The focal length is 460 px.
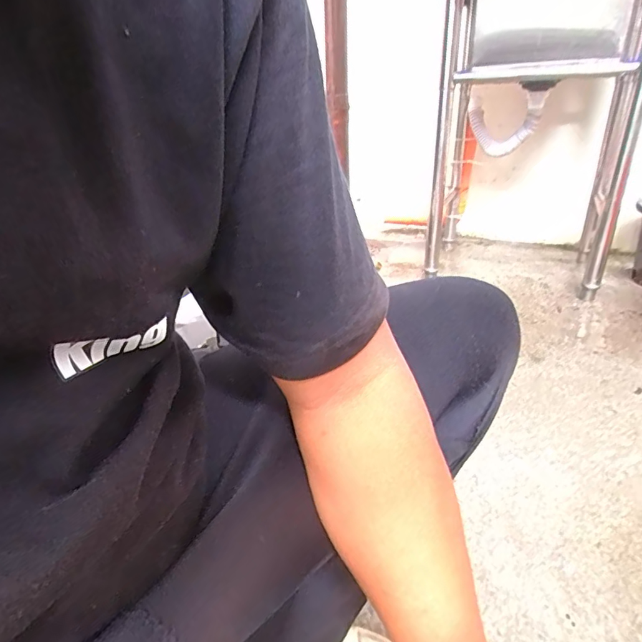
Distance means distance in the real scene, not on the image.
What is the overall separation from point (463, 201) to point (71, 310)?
1.616m

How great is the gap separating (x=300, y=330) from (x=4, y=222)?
144mm

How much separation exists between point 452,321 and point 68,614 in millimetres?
344

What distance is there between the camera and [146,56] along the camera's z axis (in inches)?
6.55

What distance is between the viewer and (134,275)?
0.179m

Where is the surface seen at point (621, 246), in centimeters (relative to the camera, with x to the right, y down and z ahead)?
(104.2, -25.8, 159.6)

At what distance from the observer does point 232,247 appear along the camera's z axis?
0.739 ft

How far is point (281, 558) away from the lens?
26.9 centimetres

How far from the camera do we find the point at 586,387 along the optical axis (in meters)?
0.889

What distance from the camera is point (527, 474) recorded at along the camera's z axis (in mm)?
689

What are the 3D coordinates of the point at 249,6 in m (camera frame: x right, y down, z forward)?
(-0.028, -0.123, 0.180)

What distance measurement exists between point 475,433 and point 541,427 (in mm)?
484

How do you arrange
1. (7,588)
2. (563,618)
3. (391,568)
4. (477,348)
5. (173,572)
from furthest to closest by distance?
1. (563,618)
2. (477,348)
3. (391,568)
4. (173,572)
5. (7,588)

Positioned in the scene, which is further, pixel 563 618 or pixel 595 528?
pixel 595 528

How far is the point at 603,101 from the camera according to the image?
1.375 meters

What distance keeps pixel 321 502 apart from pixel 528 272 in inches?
54.43

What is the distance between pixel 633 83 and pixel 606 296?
0.546 metres

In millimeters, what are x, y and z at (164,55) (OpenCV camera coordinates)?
(-58, -98, 170)

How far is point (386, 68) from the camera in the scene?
1396 millimetres

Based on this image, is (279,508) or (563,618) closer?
(279,508)

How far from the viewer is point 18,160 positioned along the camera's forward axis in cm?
14.4

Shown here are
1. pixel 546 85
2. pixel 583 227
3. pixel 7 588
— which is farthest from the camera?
pixel 583 227

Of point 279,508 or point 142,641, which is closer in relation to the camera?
point 142,641
